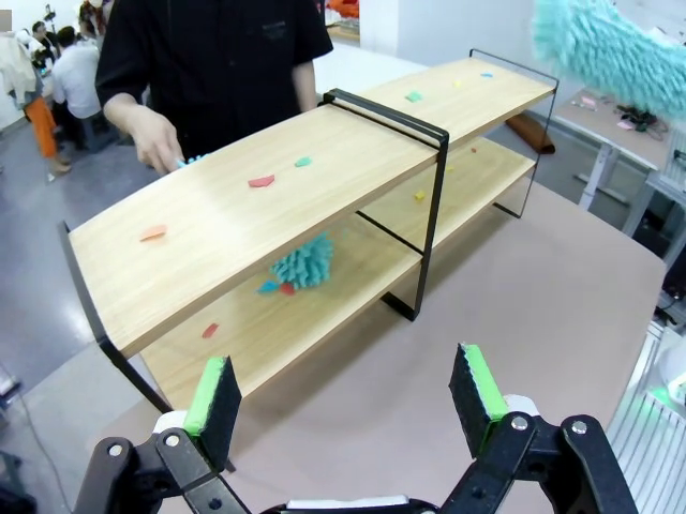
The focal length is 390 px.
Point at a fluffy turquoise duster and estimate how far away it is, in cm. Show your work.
Location: (303, 268)
Opposite edges: (282, 283), (333, 251)
Apparent span = √((333 - 282)² + (283 - 251)²) = 60 px
Physical span ≈ 8.3 cm
Distance from the camera = focal length · physical span / apparent span = 390 · 8.3 / 60 = 54.0 cm
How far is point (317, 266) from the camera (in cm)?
52.4
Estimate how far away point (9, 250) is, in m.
2.045
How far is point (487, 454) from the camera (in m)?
0.081
